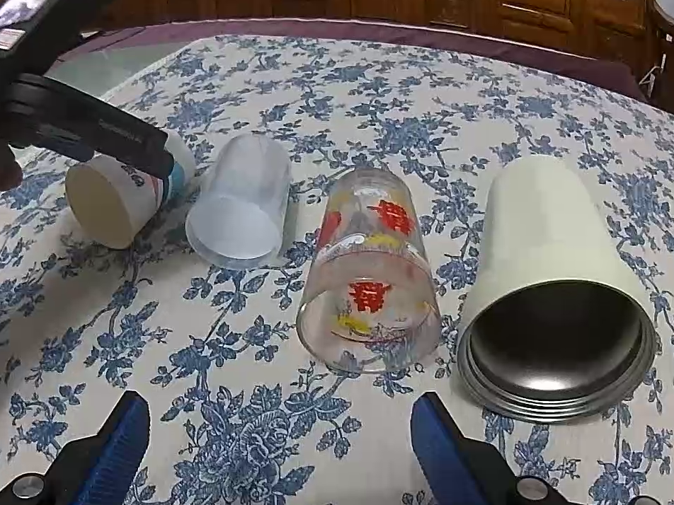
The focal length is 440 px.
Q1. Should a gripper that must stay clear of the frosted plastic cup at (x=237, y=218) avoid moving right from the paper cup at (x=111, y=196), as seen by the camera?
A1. Yes

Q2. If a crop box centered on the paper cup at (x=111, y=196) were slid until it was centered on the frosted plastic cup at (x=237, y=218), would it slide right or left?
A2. Right

